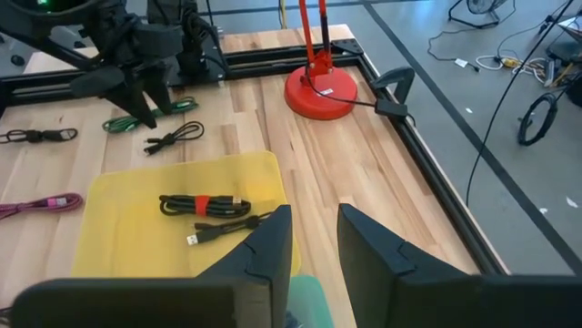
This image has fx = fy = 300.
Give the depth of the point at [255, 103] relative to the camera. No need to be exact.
~59 cm.
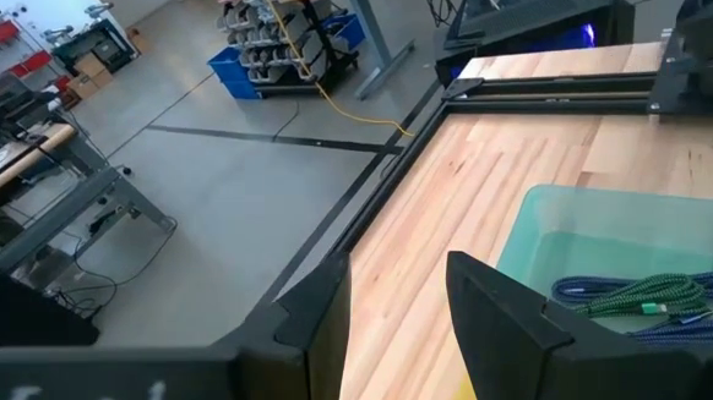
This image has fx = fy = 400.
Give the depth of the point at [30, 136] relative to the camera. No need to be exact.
~226 cm.
